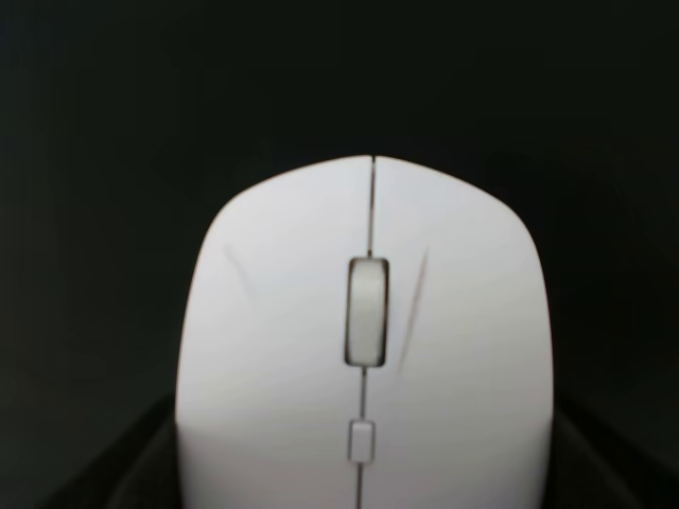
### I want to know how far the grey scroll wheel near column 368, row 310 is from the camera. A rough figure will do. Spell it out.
Ten centimetres

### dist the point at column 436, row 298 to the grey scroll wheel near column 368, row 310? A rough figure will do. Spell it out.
One centimetre

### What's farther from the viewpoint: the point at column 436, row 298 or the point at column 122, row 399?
The point at column 122, row 399

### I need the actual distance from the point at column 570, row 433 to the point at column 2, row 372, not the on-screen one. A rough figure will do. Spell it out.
Fourteen centimetres

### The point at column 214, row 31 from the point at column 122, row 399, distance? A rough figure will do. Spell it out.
Nine centimetres

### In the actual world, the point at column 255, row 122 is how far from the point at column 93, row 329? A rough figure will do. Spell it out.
Six centimetres

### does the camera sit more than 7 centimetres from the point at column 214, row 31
Yes

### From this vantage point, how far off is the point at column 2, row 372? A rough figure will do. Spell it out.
Sixteen centimetres

